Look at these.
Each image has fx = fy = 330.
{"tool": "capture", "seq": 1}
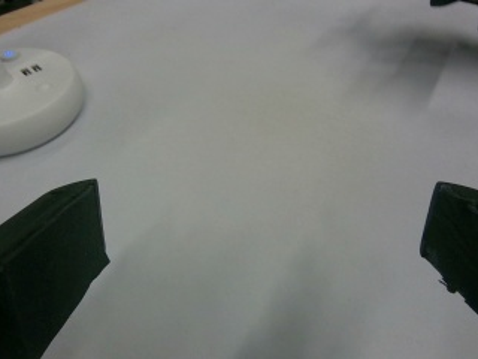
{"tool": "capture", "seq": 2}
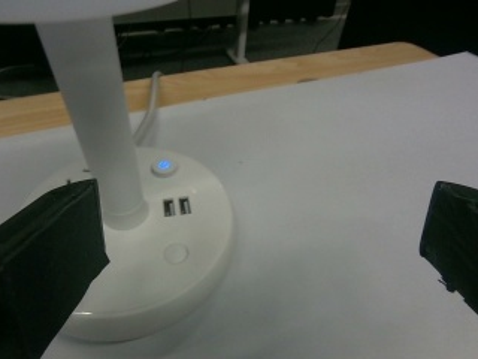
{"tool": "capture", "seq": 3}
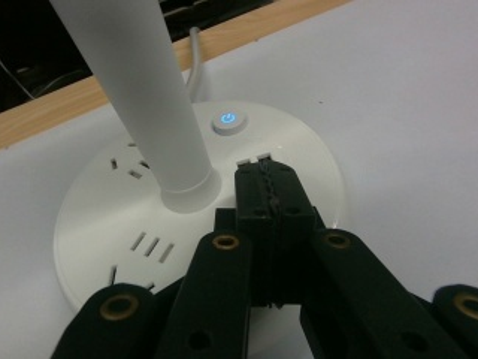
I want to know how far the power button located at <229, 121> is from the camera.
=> I'd say 15.0 centimeters.
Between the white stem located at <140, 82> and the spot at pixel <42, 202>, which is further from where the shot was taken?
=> The spot at pixel <42, 202> is deeper.
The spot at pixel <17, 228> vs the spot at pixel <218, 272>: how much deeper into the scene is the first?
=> Just about 11.4 centimeters.
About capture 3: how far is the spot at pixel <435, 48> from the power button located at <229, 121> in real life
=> Approximately 15.8 centimeters.
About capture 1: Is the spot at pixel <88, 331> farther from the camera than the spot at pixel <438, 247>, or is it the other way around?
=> The spot at pixel <88, 331>, I'd say.
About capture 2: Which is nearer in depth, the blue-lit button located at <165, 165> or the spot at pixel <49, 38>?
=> The spot at pixel <49, 38> is closer to the camera.
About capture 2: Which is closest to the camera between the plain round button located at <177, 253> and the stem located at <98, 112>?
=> The stem is closer to the camera.
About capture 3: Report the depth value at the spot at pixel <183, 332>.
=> Approximately 4.8 centimeters.
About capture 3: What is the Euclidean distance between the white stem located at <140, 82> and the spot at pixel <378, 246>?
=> My estimate is 10.9 centimeters.
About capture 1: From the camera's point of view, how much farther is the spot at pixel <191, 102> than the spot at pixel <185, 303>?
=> The spot at pixel <191, 102> is 11.7 centimeters farther back.
